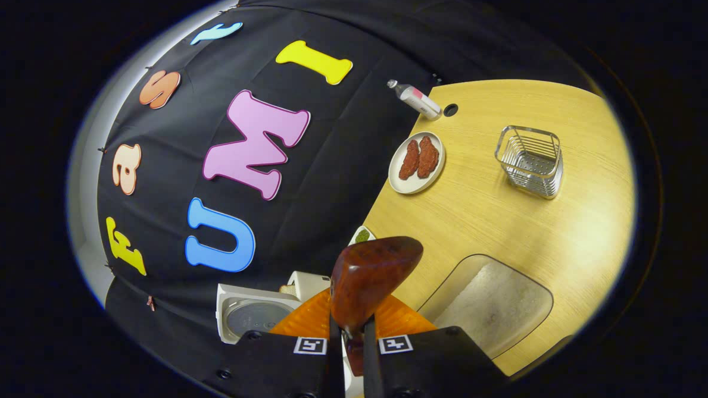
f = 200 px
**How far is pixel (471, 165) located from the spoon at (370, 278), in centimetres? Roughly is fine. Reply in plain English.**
Around 42cm, point to point.

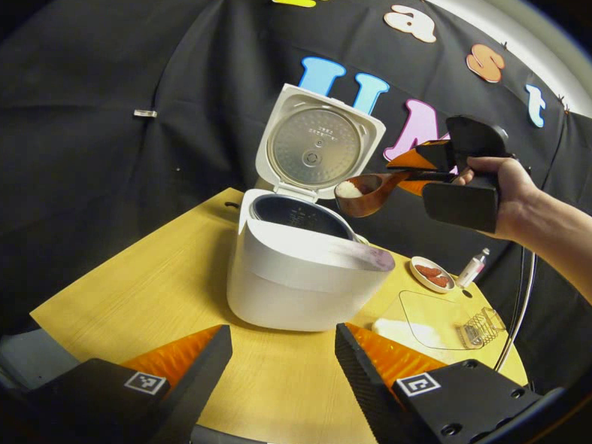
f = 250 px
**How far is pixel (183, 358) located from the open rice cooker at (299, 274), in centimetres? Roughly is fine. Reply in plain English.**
Around 19cm, point to point.

